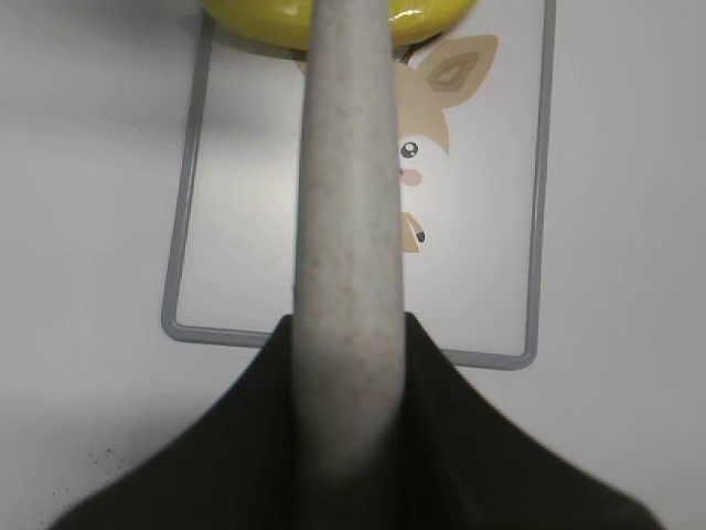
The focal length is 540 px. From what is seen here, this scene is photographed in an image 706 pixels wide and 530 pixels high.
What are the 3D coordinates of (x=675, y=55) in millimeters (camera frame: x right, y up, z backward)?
(218, 128, -371)

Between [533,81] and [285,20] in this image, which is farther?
[533,81]

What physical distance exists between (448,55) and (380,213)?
287 millimetres

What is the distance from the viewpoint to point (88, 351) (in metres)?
0.30

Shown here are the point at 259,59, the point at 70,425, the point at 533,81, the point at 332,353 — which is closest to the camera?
the point at 332,353

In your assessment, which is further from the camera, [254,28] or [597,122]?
[597,122]

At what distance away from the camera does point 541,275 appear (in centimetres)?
34.1

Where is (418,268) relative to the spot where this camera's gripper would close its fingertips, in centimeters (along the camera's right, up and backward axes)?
(4.0, 1.1, -20.8)

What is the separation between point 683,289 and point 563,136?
0.416ft

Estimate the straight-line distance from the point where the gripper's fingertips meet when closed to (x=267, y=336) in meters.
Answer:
0.20

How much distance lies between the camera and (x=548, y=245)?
34.5 cm

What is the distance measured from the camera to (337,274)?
0.09 meters

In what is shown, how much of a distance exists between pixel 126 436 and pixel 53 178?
150 millimetres

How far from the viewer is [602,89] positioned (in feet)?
1.19

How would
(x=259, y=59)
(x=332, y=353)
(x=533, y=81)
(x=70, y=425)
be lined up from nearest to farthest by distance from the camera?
(x=332, y=353), (x=70, y=425), (x=259, y=59), (x=533, y=81)

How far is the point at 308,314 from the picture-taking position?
88 millimetres

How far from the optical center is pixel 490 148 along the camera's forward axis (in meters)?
0.34

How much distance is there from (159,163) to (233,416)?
26.7cm

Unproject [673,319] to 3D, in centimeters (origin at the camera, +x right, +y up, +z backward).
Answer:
(20.5, -4.8, -35.2)

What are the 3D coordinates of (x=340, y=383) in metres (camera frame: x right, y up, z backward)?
(-0.002, -0.022, -0.085)

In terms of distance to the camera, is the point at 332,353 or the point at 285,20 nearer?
the point at 332,353

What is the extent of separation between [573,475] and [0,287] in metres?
0.32

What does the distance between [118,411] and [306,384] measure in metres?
0.26

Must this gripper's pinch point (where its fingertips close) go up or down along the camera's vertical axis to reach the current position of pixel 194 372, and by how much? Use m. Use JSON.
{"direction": "down", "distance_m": 0.047}

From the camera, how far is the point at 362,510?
0.09 meters

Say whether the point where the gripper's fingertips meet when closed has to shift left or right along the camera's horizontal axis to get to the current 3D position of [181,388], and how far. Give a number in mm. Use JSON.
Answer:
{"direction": "left", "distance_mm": 97}

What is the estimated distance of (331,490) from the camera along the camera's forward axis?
3.34 inches
